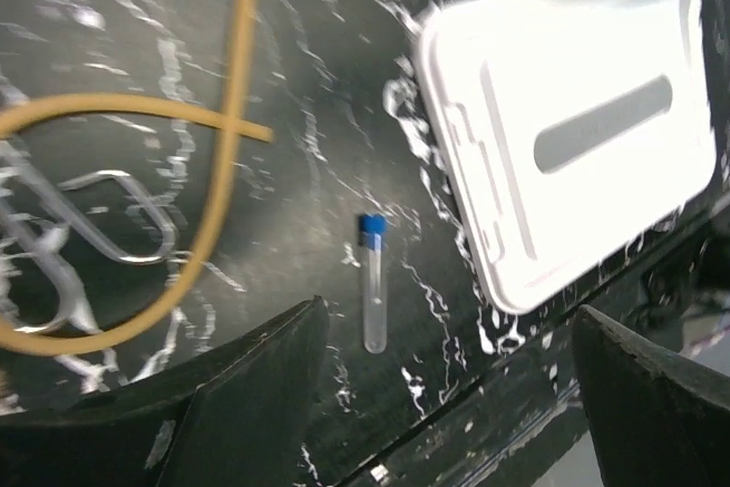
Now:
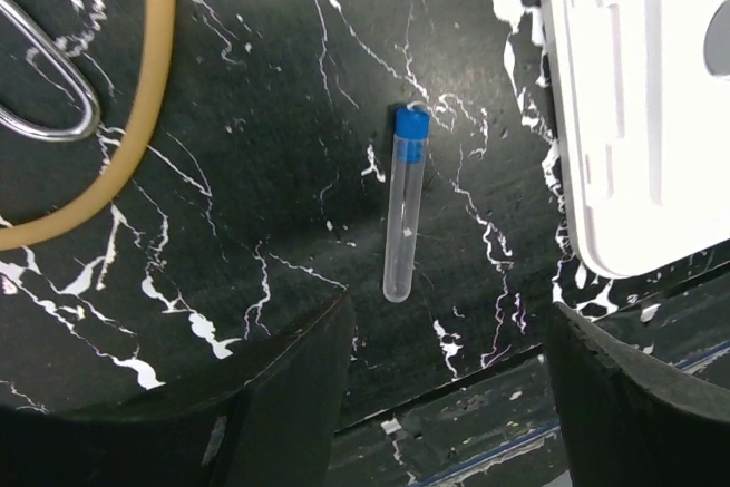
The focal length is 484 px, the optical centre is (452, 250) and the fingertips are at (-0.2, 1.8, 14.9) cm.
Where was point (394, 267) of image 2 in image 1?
[370, 327]
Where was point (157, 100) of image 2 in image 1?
[218, 229]
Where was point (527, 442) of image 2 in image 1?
[485, 469]
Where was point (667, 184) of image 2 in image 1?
[535, 242]
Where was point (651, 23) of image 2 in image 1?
[502, 149]
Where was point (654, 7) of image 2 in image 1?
[502, 140]
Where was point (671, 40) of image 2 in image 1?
[515, 156]
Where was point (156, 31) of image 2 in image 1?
[223, 185]
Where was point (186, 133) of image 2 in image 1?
[230, 249]
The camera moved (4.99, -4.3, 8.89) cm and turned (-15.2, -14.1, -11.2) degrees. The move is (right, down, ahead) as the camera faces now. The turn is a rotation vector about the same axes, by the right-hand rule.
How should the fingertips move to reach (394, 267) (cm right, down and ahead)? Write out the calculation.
In image 1: (370, 327)
Lens distortion: small
Corrected for the turn = (370, 327) rotated by (15.2, 14.1, 11.2) degrees = (489, 192)
Shift in x = 489 - 394 = 95 px
Pixels from centre = 489 - 452 = 37 px
Depth = (focal length * move right - pixels from centre * move ahead) / shift = (484 * 4.99 - 37 * 8.89) / 95 = (2415.16 - 328.93) / 95 = 2086.23 / 95 = 22.0 cm
Right of the camera = (x - centre x) * depth / focal length = (394 - 452) * 22.0 / 484 = -2.6 cm
Down from the camera = (y - centre y) * depth / focal length = (267 - 250) * 22.0 / 484 = 0.8 cm
From the fingertips = (right, down, depth) - fingertips = (-2.6, 0.8, 22.0) - (-0.2, 1.8, 14.9) = (-2.4, -1.0, 7.1) cm
Would the fingertips close on that exact spot? no
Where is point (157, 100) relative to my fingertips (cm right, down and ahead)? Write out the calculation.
In image 1: (218, 229)
Lens distortion: small
Corrected for the turn = (218, 229) rotated by (15.2, 14.1, 11.2) degrees = (363, 70)
Shift in x = 363 - 157 = 206 px
Pixels from centre = 363 - 452 = -89 px
Depth = (focal length * move right - pixels from centre * move ahead) / shift = (484 * 4.99 - (-89) * 8.89) / 206 = (2415.16 - (-791.21)) / 206 = 3206.37 / 206 = 15.6 cm
Right of the camera: about -9.7 cm
Down from the camera: about -4.9 cm
From the fingertips = (right, down, depth) - fingertips = (-9.7, -4.9, 15.6) - (-0.2, 1.8, 14.9) = (-9.5, -6.7, 0.7) cm
Would the fingertips close on that exact spot? no
